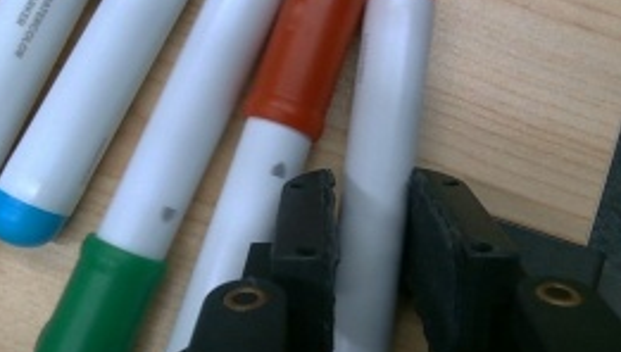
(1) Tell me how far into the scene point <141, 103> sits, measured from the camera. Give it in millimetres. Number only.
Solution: 119
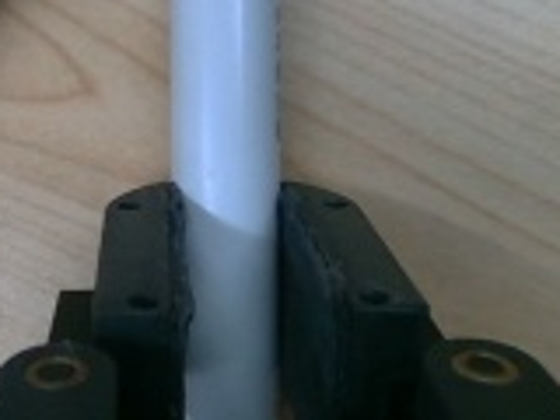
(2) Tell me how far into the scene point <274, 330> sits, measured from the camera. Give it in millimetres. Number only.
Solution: 91
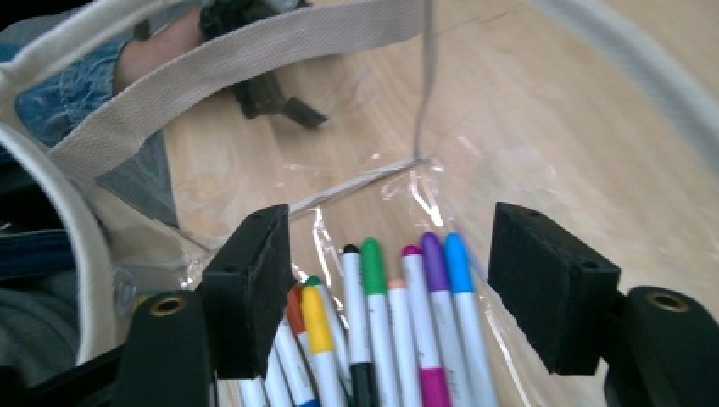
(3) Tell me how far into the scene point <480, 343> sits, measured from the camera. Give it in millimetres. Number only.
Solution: 254
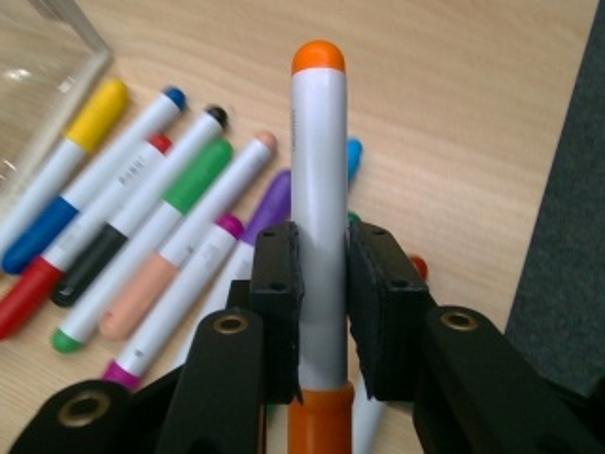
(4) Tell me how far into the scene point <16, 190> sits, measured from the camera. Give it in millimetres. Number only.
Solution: 224
